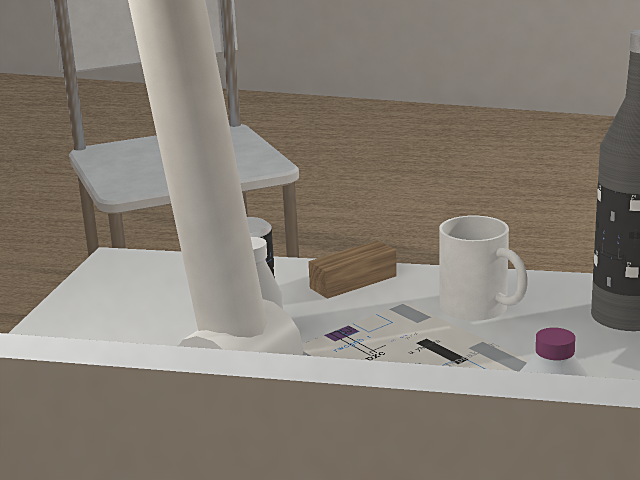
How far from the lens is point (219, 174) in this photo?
0.82 m

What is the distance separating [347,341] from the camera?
1.16m

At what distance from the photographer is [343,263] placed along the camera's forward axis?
126.1cm

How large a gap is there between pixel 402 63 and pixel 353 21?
263 millimetres

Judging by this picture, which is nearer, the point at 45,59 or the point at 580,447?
the point at 580,447

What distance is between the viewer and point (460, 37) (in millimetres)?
4376

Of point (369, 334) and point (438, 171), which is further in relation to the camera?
point (438, 171)

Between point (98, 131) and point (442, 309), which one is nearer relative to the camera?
point (442, 309)

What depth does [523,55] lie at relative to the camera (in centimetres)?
430.1

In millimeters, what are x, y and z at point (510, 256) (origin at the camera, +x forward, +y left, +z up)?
(1152, -196, -17)

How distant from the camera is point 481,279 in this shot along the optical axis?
46.11 inches

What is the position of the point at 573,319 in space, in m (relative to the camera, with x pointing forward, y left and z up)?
(1.182, -0.268, -0.084)

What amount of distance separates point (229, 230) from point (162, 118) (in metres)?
0.10

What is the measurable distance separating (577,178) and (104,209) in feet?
6.08

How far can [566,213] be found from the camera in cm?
334.4

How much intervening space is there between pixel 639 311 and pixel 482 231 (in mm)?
188

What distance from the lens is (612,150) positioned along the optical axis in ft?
3.60
